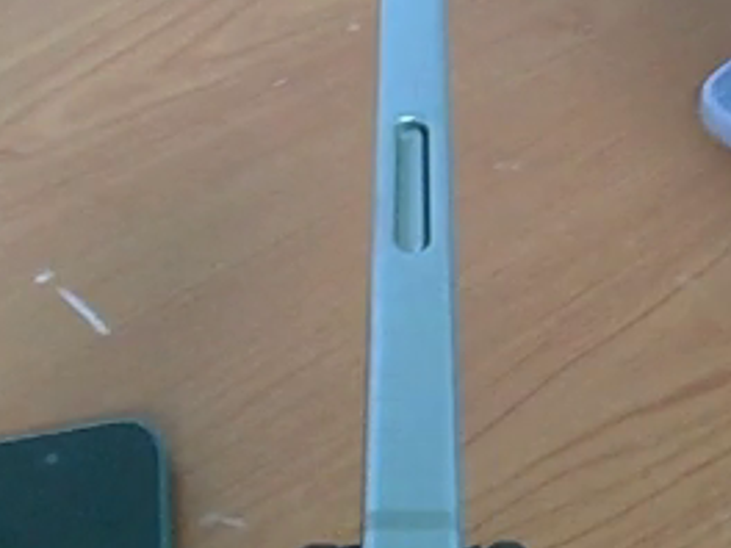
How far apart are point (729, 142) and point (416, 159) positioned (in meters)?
0.256

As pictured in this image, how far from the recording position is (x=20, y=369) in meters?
0.303

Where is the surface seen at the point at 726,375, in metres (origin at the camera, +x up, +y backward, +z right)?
(-0.026, -0.280, 0.094)

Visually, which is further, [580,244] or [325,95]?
[325,95]

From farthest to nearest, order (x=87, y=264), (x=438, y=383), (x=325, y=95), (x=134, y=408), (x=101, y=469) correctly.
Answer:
(x=325, y=95)
(x=87, y=264)
(x=134, y=408)
(x=101, y=469)
(x=438, y=383)

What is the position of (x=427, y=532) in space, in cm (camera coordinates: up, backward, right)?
(-1.9, -7.9, 0.5)

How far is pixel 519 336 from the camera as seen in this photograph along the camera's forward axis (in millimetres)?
293

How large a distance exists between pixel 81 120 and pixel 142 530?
0.158 m

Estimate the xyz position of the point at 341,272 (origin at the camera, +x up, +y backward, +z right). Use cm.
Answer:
(0.1, -31.3, -0.7)

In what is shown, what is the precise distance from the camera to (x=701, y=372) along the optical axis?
11.06 inches

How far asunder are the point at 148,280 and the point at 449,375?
0.243m

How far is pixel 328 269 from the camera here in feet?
1.029

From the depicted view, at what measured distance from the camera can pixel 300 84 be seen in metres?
0.363

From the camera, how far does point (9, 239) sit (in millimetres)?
333

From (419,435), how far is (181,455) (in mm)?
208

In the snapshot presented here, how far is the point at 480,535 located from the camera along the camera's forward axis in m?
0.260

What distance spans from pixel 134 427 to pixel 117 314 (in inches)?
1.84

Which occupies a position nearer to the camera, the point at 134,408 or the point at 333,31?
the point at 134,408

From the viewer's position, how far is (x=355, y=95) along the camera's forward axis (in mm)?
357

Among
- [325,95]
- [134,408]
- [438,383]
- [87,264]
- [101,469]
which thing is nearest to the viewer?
[438,383]

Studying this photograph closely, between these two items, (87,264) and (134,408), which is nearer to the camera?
(134,408)

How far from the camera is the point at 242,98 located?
362 millimetres

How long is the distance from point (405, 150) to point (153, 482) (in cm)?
19.0
